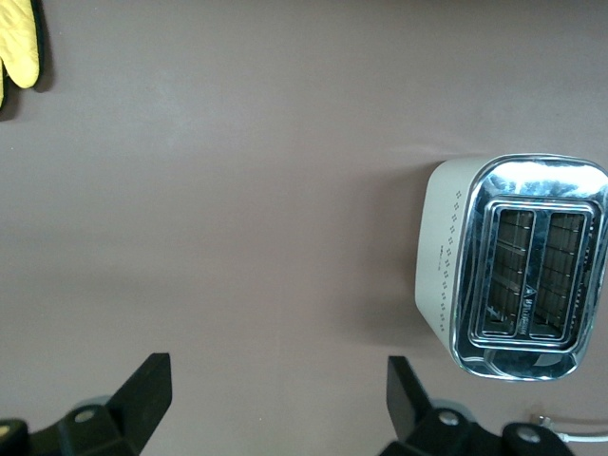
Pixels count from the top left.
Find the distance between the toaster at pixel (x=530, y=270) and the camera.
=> 0.389 m.
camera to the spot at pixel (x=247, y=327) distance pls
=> 0.595 m.
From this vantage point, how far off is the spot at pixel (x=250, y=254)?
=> 0.576 m.
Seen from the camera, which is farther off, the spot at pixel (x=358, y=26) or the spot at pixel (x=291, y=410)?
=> The spot at pixel (x=291, y=410).
